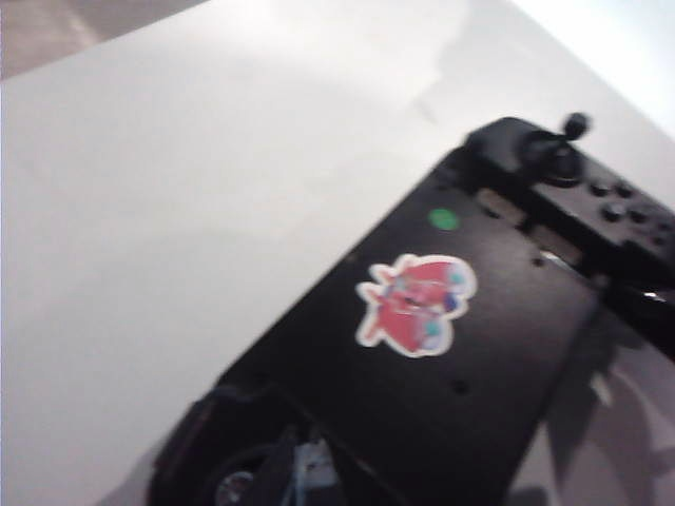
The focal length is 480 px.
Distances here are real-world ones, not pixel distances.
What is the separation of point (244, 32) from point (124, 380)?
179mm

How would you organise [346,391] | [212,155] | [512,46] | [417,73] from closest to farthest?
[346,391], [212,155], [417,73], [512,46]

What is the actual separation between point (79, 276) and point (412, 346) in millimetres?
114

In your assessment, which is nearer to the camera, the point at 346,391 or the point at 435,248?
the point at 346,391

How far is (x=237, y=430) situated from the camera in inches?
4.87

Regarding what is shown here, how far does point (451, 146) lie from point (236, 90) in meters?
0.11

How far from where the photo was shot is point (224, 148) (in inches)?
8.13

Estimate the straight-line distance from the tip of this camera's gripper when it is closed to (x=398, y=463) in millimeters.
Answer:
51

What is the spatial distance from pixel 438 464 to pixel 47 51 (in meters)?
0.22

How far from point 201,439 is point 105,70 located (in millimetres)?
165

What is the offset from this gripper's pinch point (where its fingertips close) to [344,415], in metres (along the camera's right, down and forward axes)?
(0.009, 0.009, 0.044)

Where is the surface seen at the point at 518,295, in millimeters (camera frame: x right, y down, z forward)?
(64, 15, 180)

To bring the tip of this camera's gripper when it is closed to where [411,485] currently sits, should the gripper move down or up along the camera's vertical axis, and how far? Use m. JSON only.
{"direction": "down", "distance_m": 0.026}

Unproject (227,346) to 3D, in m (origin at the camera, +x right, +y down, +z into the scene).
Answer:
(-0.042, 0.032, 0.168)

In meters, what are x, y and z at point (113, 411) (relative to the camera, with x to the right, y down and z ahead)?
(-0.071, 0.048, 0.147)

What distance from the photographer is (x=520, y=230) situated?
19.8 cm

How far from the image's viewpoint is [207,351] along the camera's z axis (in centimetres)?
16.5

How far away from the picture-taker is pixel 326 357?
14.7cm

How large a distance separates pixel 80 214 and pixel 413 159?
0.495 feet

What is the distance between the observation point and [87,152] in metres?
0.18

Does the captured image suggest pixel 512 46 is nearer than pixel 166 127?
No

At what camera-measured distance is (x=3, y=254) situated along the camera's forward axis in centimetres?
15.7

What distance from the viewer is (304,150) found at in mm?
221

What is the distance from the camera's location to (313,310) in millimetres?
156

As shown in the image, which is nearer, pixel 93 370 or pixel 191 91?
pixel 93 370

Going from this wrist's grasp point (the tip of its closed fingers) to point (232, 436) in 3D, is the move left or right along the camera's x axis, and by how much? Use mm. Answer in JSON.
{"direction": "left", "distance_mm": 20}

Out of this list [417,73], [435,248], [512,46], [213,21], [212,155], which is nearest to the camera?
[435,248]
